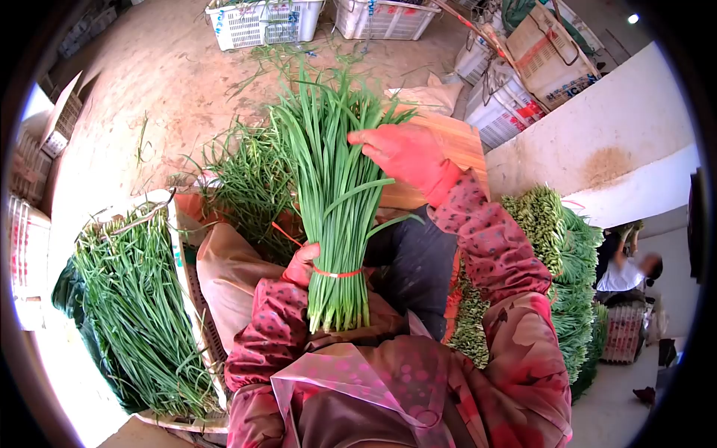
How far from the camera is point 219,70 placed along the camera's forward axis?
2.999 feet

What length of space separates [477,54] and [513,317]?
1.535 metres

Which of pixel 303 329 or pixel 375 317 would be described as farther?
pixel 375 317

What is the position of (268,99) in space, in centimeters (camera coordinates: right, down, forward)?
(-41.9, -60.1, 91.2)

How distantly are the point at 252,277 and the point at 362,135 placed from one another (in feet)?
1.073

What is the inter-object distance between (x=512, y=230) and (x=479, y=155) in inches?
24.83

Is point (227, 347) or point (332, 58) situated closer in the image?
point (227, 347)

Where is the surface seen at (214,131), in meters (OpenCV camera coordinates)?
(-0.650, -0.431, 0.844)

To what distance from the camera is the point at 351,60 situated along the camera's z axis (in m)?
1.062

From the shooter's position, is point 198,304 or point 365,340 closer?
point 365,340

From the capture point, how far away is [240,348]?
30.7cm

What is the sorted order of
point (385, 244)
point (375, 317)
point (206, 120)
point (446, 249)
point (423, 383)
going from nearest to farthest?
point (423, 383), point (375, 317), point (446, 249), point (385, 244), point (206, 120)

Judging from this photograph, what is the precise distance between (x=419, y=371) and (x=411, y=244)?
0.328 m

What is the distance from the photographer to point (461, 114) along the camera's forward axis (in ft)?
3.799

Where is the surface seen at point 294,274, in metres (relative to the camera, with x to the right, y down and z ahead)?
(-0.111, 0.086, 0.392)

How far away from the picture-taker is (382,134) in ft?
0.892

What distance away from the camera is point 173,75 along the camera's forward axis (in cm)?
79.6

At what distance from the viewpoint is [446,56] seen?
1.245 metres

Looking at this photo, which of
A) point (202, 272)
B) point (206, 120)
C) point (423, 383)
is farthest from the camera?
point (206, 120)

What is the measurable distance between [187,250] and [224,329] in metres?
0.285

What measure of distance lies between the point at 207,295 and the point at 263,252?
0.450 meters

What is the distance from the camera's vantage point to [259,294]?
1.243 ft

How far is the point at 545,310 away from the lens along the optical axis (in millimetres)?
214
